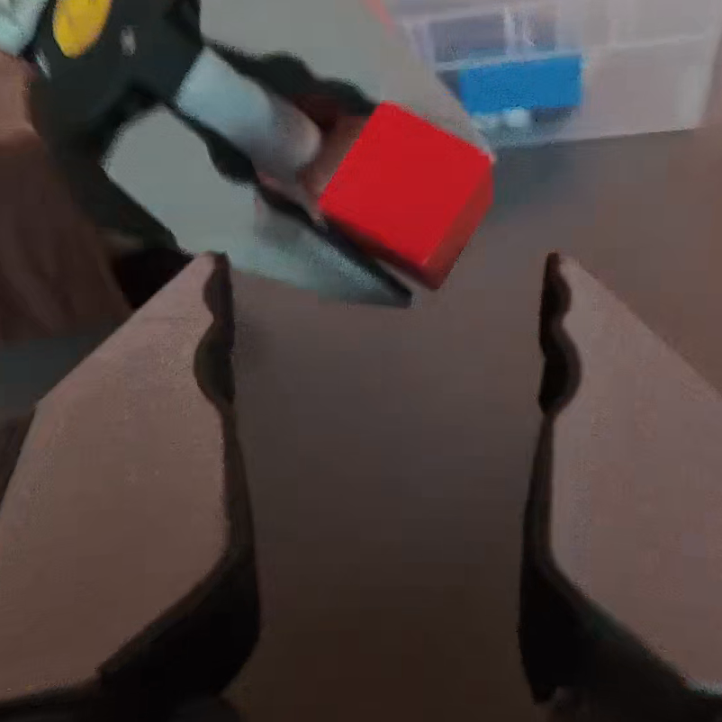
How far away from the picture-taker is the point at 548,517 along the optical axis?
0.078m

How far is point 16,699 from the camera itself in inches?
2.51

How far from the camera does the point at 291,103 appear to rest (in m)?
0.227

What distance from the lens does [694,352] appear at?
0.263 m

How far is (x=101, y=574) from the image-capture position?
7.4 centimetres

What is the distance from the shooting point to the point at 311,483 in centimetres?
26.2

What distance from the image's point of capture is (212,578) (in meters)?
0.073

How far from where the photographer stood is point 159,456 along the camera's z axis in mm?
87

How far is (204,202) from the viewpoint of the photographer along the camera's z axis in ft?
0.581
